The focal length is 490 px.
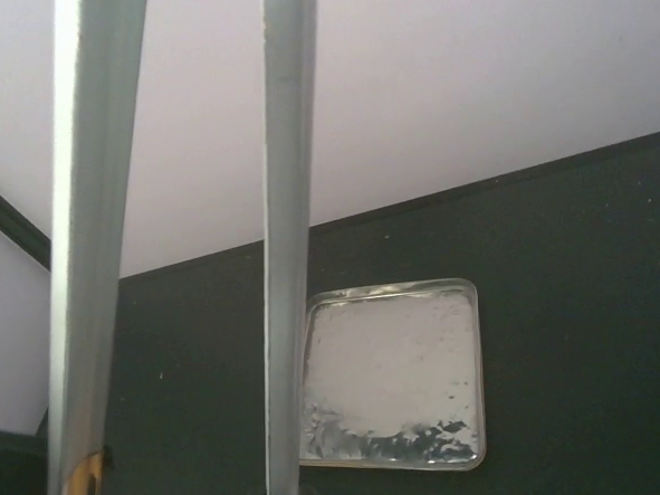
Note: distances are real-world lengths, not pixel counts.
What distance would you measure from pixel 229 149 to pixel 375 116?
181 millimetres

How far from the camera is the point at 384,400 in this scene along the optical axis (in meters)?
0.445

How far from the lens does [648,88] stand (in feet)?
1.662

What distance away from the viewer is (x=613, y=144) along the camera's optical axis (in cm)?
55.0

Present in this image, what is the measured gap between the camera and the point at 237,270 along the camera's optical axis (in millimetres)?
663

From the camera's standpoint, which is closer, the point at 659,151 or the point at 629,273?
the point at 629,273

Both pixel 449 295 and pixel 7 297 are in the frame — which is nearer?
pixel 449 295

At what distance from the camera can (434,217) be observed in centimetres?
57.8

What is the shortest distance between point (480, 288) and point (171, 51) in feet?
1.312

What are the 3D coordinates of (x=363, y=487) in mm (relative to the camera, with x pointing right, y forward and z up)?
(27, 404, -199)

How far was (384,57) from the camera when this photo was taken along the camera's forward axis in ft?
1.621

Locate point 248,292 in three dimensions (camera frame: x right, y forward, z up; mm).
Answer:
(-107, 625, -58)

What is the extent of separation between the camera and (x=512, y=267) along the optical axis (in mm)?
491

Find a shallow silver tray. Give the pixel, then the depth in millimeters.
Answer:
[393,370], 462 millimeters

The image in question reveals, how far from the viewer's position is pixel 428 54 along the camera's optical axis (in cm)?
49.0

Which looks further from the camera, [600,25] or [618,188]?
[618,188]

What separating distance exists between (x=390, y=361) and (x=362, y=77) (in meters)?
0.290

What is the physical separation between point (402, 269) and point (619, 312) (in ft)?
0.659
